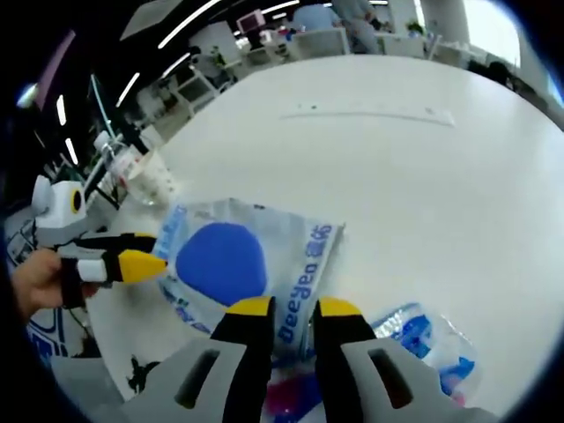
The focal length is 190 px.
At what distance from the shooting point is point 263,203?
19.4 centimetres

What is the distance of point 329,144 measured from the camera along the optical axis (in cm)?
21.7

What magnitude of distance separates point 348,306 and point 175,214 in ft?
0.725

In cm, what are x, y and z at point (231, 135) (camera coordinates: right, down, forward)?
(-11.4, -15.3, 32.3)

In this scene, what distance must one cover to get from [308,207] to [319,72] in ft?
1.630

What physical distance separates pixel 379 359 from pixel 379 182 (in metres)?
0.152

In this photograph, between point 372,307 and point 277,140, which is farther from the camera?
point 277,140

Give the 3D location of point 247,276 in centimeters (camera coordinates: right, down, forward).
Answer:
(-3.4, 4.9, 14.0)

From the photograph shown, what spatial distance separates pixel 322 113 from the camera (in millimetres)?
268

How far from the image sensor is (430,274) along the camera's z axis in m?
0.105

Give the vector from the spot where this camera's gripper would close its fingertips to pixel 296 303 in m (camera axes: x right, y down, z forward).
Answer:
(-0.007, 0.001, -0.017)

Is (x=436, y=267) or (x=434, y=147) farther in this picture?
(x=434, y=147)

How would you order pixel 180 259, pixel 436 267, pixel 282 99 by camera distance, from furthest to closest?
1. pixel 282 99
2. pixel 180 259
3. pixel 436 267

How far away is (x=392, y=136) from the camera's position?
7.62 inches

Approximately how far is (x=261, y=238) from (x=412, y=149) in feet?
0.632

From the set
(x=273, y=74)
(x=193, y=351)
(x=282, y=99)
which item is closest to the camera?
(x=193, y=351)

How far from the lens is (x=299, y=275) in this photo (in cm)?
12.6

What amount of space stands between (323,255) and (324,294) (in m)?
0.030

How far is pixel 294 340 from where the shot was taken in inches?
3.90

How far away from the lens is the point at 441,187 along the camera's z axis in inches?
5.38

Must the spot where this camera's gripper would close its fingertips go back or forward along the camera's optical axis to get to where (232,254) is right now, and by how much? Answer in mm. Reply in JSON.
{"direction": "forward", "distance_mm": 28}

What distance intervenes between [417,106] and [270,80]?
49.6 cm

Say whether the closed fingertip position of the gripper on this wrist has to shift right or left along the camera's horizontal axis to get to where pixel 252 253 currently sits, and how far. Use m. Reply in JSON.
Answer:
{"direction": "left", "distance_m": 0.043}

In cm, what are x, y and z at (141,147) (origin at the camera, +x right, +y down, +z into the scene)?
(-56.6, -25.6, 50.5)

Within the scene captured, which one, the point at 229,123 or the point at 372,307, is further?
the point at 229,123

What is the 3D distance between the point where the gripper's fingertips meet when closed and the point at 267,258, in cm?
4.0

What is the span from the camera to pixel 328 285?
0.422ft
